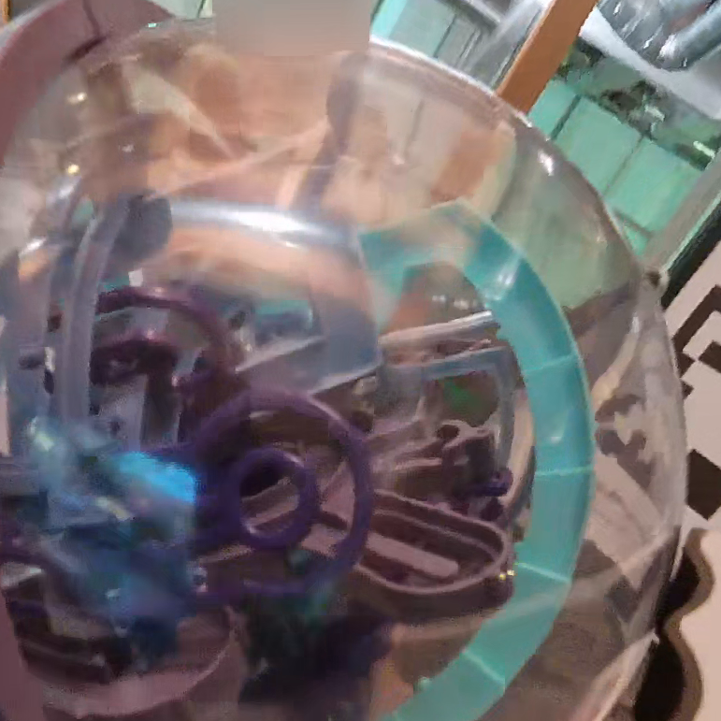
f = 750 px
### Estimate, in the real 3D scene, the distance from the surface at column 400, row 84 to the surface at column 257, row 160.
0.029 m.

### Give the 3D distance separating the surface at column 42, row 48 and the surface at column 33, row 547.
0.070 m.

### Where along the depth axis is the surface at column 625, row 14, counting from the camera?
5.195 m.

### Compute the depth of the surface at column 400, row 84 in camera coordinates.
0.136 m.

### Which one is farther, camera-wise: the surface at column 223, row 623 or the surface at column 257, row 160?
The surface at column 257, row 160.

